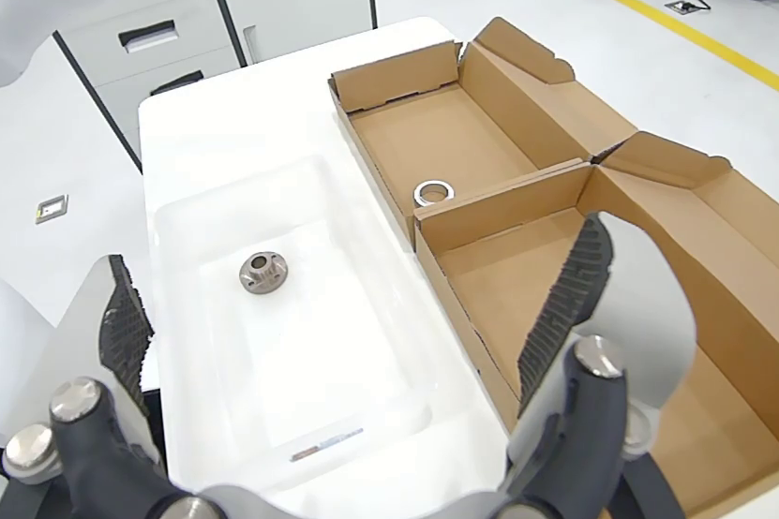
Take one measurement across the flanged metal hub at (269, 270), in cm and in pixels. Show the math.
True span: about 5.4 cm
Opposite edges: (240, 280), (286, 265)
Span in the image = sqrt((286 - 240)^2 + (280 - 265)^2) = 48 px
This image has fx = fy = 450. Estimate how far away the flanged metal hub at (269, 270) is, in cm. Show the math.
Distance = focal length * true span / span in the image = 450 * 5.4 / 48 = 50.6 cm
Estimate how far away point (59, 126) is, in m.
2.047
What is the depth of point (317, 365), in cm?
44.9
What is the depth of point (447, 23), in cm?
223.9
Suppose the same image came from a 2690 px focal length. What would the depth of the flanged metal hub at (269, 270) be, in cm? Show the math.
Distance = focal length * true span / span in the image = 2690 * 5.4 / 48 = 302.6 cm
